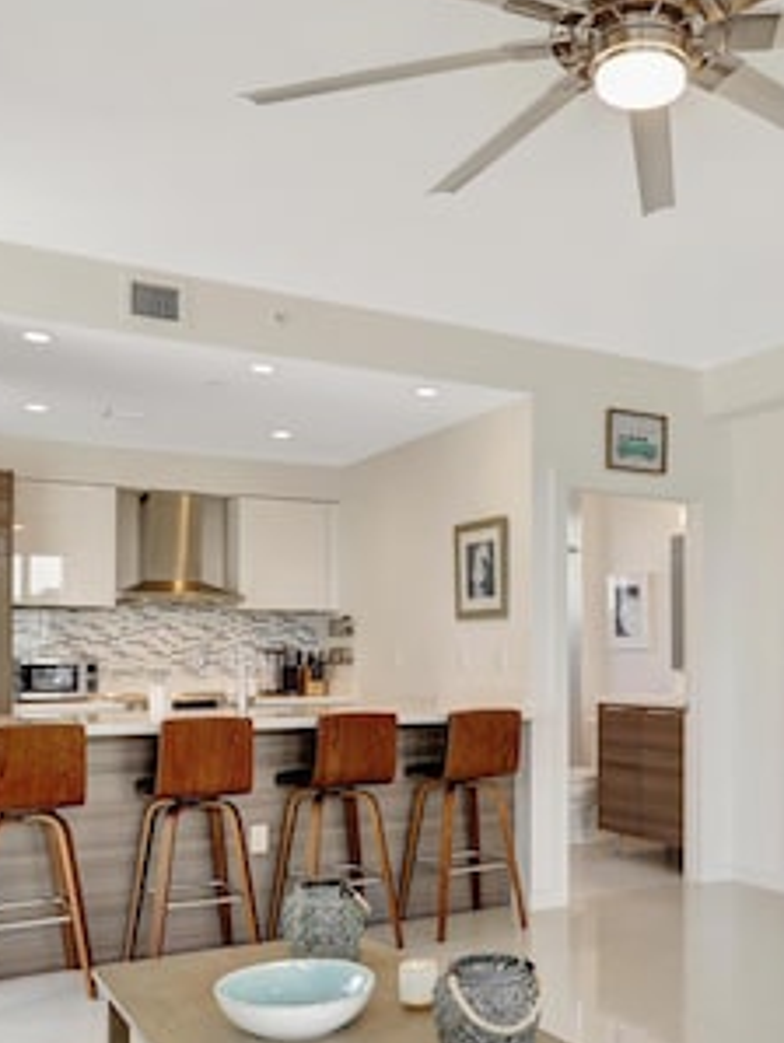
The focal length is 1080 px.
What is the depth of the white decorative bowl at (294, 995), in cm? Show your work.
Opposite edges: (212, 990), (374, 990)
Actual size ≈ 32.6 cm
Size in the image = 374 − 212 = 162 px
Distance = focal length × actual size ÷ size in the image = 1080 × 32.6 ÷ 162 = 217.3 cm
